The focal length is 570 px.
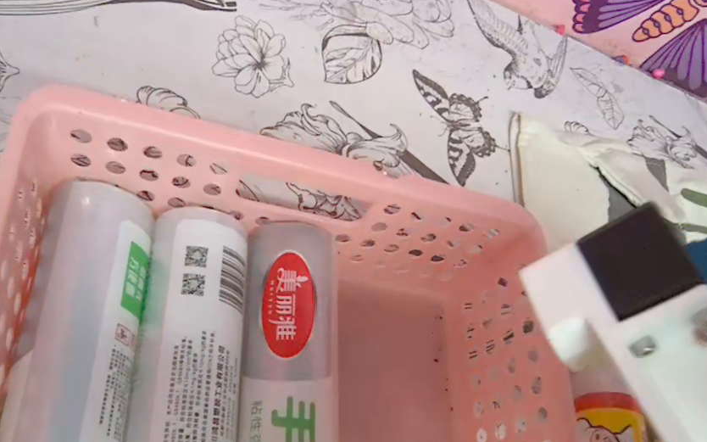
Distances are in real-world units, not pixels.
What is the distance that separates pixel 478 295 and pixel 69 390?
22.3 cm

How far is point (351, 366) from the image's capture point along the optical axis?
1.029ft

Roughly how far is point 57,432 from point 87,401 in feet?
0.05

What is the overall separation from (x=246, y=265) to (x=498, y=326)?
0.463 feet

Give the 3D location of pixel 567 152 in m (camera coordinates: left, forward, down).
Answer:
(-0.169, 0.473, -0.048)

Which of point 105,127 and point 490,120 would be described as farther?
point 490,120

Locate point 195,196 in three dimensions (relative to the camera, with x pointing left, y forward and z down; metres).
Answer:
(0.077, 0.274, -0.010)

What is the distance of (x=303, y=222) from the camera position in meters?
0.29

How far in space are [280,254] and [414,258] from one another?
8.4 centimetres

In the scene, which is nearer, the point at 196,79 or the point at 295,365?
the point at 295,365

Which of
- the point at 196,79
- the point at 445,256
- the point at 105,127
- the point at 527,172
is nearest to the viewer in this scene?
the point at 105,127

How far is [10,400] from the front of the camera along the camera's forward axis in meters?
0.21

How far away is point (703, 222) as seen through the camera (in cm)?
50.1

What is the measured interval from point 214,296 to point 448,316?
0.532 feet

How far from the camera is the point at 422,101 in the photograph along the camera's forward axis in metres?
0.45

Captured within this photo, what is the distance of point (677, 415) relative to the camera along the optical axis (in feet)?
0.51

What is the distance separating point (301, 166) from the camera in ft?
0.87

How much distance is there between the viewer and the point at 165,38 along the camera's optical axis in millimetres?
377

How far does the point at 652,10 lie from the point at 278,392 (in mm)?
533

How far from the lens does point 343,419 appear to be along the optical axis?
297mm

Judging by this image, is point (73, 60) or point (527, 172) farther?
point (527, 172)

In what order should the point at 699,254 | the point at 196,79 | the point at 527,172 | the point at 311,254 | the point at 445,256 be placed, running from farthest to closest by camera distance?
the point at 527,172 > the point at 196,79 > the point at 445,256 > the point at 311,254 > the point at 699,254

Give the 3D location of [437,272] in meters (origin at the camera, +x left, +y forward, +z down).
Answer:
(-0.049, 0.338, 0.030)
